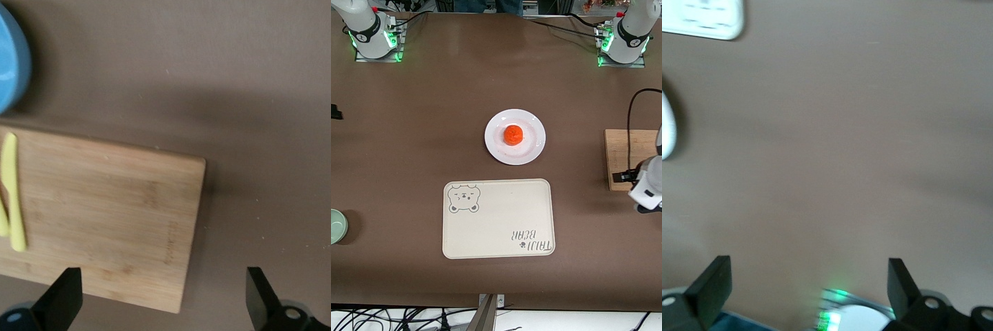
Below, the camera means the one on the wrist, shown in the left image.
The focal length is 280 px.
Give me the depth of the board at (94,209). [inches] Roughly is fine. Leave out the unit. 14
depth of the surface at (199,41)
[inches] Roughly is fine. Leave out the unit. 11
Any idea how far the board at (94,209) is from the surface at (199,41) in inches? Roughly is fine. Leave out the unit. 9
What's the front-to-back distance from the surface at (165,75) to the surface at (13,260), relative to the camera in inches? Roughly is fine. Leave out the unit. 5
